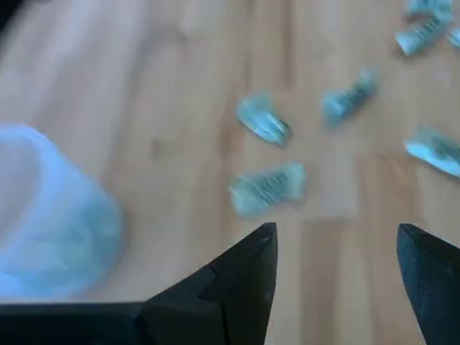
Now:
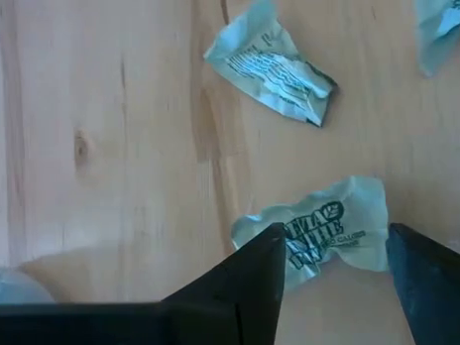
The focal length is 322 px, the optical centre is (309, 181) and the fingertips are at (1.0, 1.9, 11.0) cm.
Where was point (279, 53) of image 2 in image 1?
[268, 112]
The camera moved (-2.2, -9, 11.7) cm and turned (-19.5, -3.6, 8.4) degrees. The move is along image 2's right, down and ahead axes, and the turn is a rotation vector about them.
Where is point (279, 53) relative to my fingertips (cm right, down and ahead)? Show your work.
Same point in image 1: (268, 112)
Lens distortion: small
Without the rotation = (268, 112) rotated by (19.5, 3.6, -8.4) degrees = (264, -9)
Disparity in y = -9 - 53 = -62 px
Pixels from centre = -9 - 181 = -190 px
Depth = (focal length * move down - pixels from centre * move ahead) / disparity = (322 * (-9) - (-190) * 11.7) / (-62) = (-2898 - (-2223)) / (-62) = -675 / (-62) = 10.9 cm
Right of the camera = (x - centre x) * depth / focal length = (279 - 309) * 10.9 / 322 = -1.0 cm
Down from the camera = (y - centre y) * depth / focal length = (53 - 181) * 10.9 / 322 = -4.3 cm
From the fingertips = (right, down, depth) - fingertips = (-1.0, -4.3, 10.9) - (1.0, 1.9, 11.0) = (-2.0, -6.2, -0.1) cm
Is that point where the fingertips would close? no
